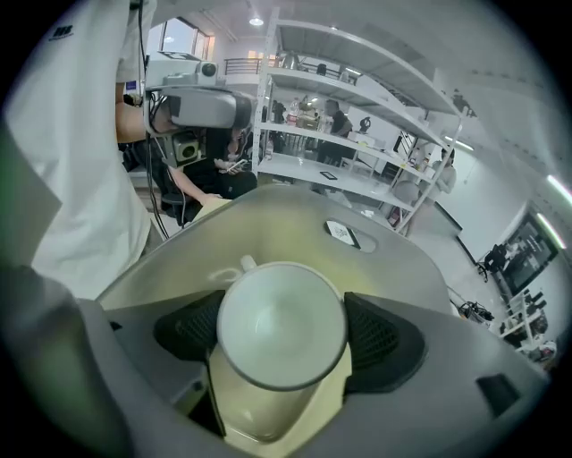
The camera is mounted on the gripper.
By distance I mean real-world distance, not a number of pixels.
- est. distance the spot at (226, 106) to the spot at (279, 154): 166.4 cm.
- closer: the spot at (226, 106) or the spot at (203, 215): The spot at (226, 106).
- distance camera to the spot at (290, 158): 148.4 cm.
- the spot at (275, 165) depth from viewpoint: 123.3 cm.
